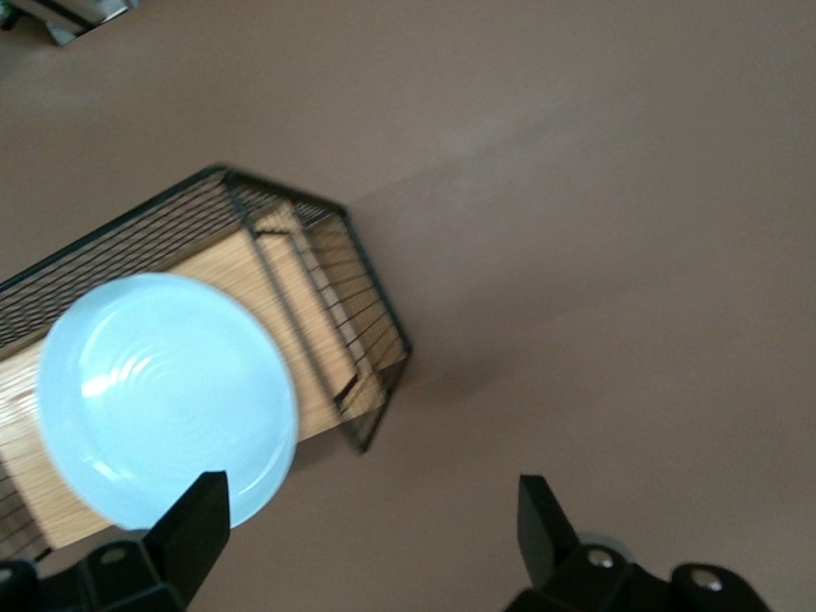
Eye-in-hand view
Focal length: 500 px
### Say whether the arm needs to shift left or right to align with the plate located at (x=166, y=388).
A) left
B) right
A

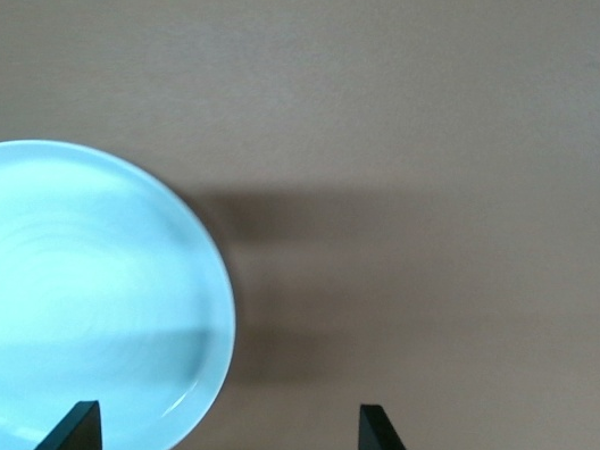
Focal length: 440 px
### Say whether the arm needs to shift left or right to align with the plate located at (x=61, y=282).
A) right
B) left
B

